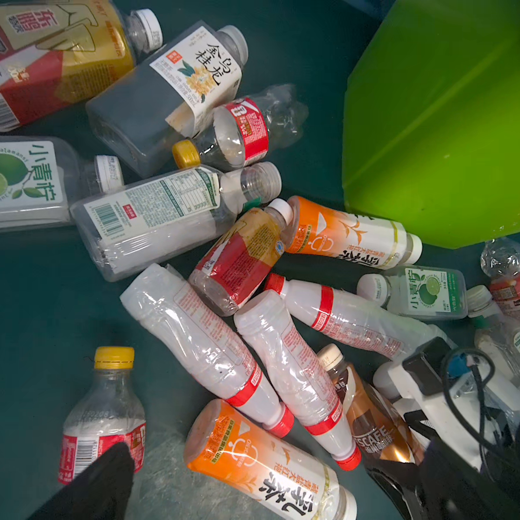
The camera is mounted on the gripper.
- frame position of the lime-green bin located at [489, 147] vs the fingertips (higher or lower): Higher
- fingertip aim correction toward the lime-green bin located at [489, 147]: Right 18.2 cm and up 7.4 cm
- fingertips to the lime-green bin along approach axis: 20.4 cm
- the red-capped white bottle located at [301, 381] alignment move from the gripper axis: Right 2.6 cm and down 11.9 cm
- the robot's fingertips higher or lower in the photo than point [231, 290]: Lower
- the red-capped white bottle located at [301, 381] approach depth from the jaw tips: 15.1 cm
